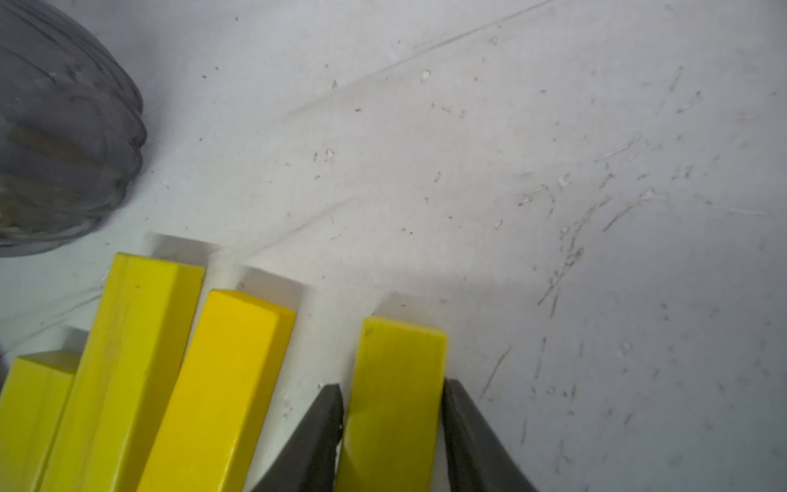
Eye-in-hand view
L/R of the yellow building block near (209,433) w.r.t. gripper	left
